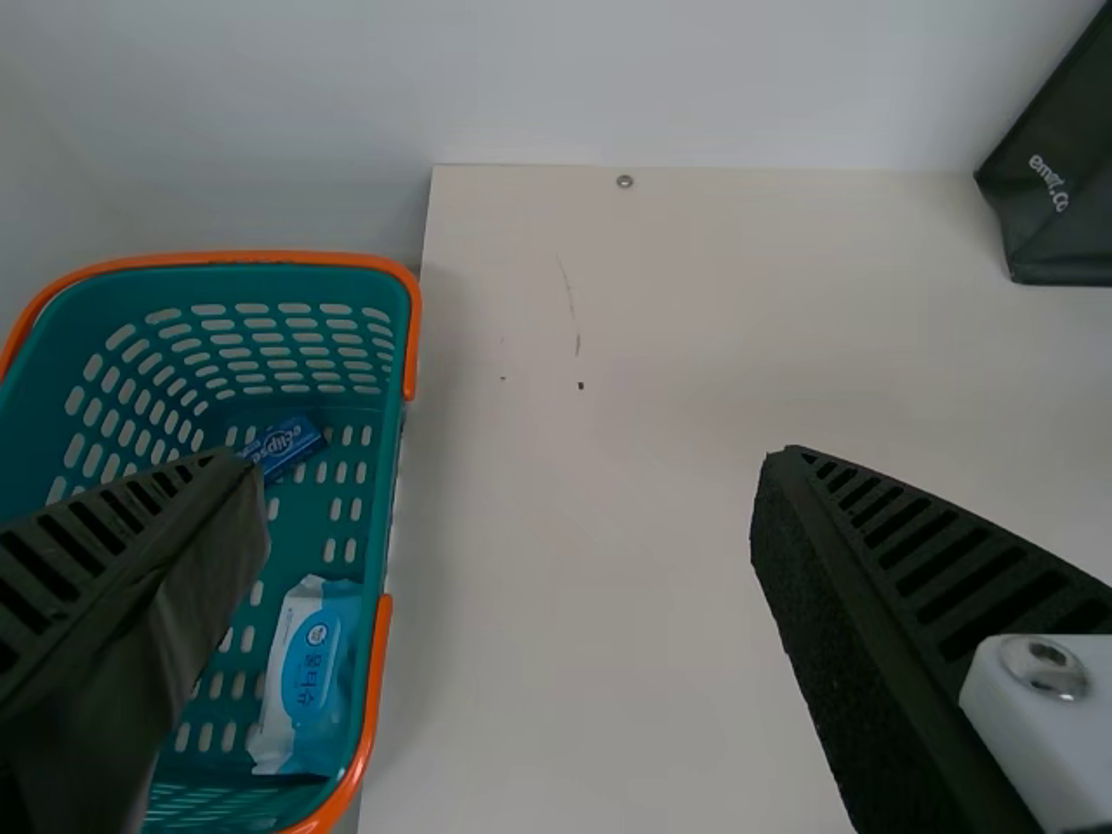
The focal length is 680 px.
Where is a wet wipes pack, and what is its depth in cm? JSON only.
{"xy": [310, 669], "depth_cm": 48.4}
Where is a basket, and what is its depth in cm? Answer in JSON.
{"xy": [141, 364], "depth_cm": 52.9}
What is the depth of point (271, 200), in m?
0.640
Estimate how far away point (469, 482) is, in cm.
46.5
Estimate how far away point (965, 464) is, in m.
0.475
